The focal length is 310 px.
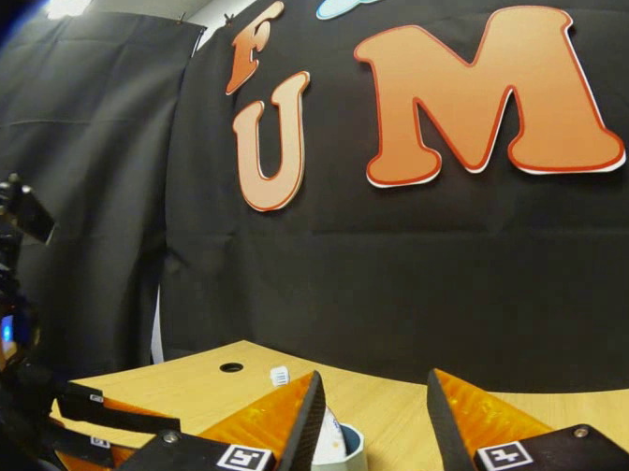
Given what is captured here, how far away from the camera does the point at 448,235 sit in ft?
1.204

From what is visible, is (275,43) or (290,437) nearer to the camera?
(290,437)

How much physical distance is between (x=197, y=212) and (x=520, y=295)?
2.638 ft

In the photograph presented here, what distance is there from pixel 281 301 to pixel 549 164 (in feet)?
1.804

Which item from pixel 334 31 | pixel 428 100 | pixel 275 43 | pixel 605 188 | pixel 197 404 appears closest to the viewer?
pixel 605 188

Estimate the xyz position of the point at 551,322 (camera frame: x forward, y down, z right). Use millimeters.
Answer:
(272, 124, 288)

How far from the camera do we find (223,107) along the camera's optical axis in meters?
0.807

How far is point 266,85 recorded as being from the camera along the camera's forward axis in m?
0.641

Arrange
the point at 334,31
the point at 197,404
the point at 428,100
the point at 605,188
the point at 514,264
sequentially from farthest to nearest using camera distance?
the point at 334,31 → the point at 197,404 → the point at 428,100 → the point at 514,264 → the point at 605,188

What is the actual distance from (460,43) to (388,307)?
47.3 centimetres

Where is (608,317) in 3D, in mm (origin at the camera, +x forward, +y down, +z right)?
(215, 111, 344)

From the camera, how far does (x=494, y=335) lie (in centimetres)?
32.8

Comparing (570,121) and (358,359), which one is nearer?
(570,121)

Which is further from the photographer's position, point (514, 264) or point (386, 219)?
point (386, 219)

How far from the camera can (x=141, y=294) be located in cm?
85.0

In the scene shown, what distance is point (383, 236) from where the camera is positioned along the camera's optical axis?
439mm

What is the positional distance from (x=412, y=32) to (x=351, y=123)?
0.211 meters

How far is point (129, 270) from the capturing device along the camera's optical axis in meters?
0.792

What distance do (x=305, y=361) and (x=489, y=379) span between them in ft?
1.189

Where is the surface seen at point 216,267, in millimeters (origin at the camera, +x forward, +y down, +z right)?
(781, 95, -267)

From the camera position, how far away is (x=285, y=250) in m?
0.598

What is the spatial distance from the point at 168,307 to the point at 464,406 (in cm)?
99.3

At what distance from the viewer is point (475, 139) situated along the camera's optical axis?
0.322 metres
